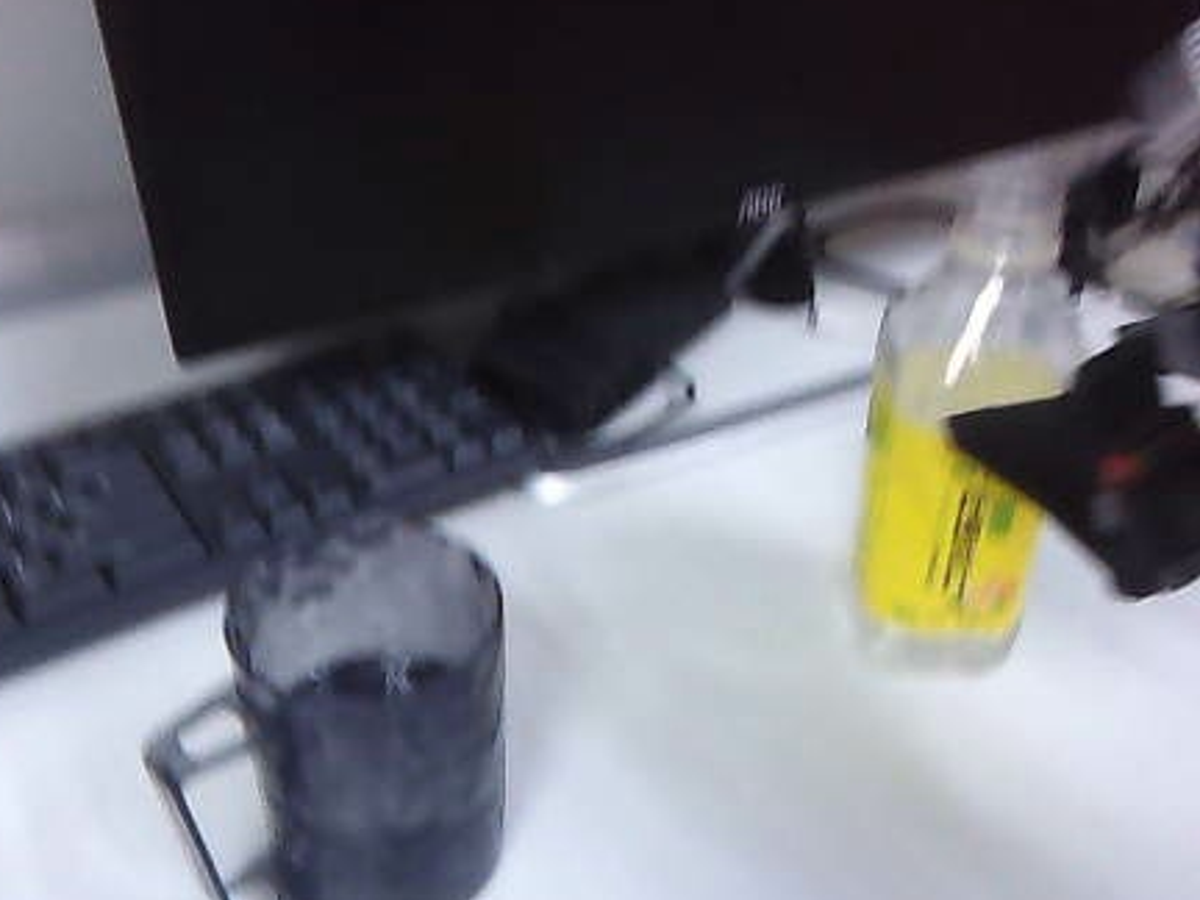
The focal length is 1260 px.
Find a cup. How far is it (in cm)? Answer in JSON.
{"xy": [370, 723], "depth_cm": 32.1}
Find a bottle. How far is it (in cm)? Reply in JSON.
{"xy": [956, 476], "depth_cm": 39.6}
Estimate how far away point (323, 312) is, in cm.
50.7
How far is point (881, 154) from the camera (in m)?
0.580
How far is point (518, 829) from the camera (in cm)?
40.4
